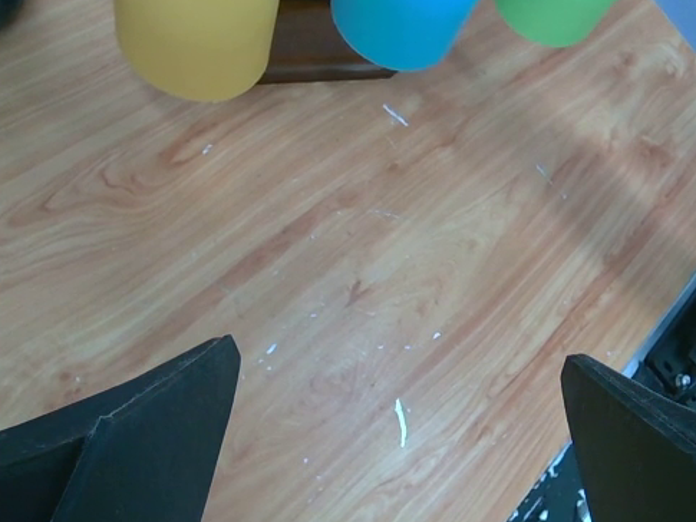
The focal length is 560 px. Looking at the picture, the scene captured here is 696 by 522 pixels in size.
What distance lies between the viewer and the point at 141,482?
9.9 cm

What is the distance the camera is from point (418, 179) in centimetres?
46.0

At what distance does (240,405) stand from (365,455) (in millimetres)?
92

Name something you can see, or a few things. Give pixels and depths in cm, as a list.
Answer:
- bench (365, 225): 43.6 cm

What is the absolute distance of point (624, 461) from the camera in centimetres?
10.0

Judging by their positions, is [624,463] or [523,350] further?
[523,350]

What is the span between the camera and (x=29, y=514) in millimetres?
70

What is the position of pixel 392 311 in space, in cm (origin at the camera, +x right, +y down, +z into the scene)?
(3.4, 3.9, 42.1)

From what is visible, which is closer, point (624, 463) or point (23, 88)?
point (624, 463)

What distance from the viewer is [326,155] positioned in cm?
44.4

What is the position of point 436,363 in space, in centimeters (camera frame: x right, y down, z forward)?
(6.8, 7.8, 41.9)

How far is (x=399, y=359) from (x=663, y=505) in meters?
0.329

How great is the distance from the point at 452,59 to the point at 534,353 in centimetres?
27.1

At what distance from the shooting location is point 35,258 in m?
0.367

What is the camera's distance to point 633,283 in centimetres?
49.4

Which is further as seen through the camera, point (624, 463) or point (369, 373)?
point (369, 373)

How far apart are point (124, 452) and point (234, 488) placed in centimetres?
29.0

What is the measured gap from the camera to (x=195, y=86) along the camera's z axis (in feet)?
0.996
